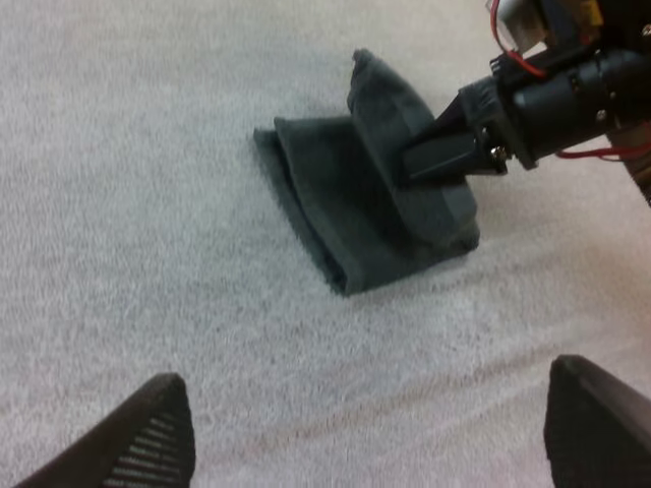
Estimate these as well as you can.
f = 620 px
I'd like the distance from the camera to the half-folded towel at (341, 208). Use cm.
46 cm.

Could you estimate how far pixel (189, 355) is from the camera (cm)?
36 cm.

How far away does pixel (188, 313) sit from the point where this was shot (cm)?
37 cm.

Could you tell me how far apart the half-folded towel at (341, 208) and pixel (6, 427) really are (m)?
0.26 m.

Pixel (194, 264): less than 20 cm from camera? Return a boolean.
False

